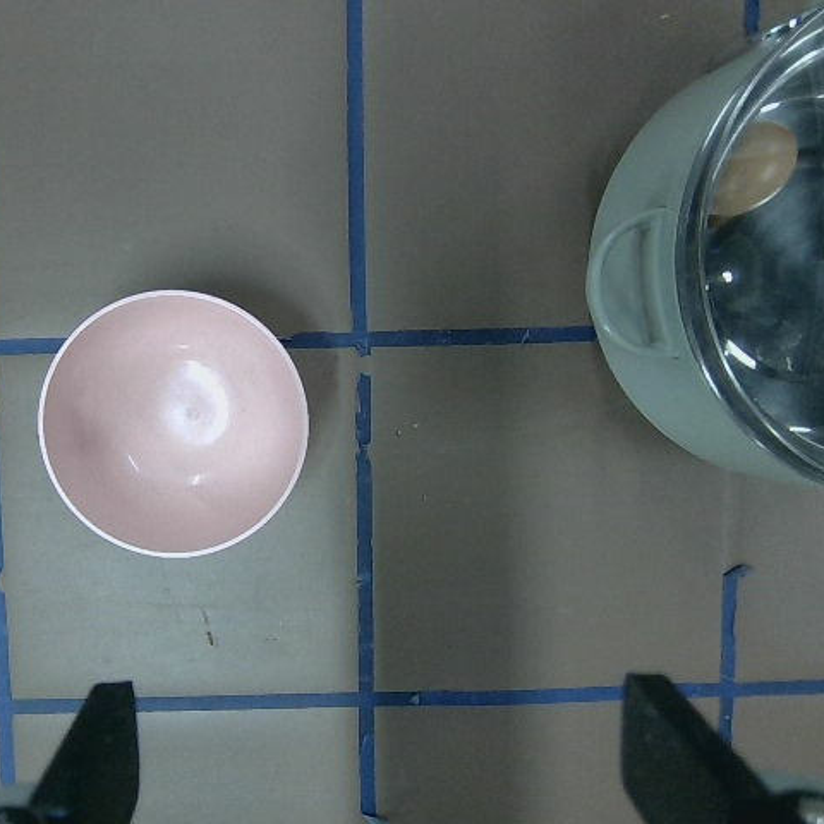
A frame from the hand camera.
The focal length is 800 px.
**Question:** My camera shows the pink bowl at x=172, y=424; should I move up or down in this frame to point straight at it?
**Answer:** up

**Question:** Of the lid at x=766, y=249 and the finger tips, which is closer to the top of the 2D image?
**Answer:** the lid at x=766, y=249

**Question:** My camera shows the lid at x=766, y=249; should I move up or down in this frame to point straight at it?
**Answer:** up

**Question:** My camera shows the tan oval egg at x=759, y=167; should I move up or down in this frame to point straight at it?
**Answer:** up

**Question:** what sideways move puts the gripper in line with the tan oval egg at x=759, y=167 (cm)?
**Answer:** 22.5 cm right

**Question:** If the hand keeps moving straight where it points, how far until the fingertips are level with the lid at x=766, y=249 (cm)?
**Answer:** roughly 31.9 cm

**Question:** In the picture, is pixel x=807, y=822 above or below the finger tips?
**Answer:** below

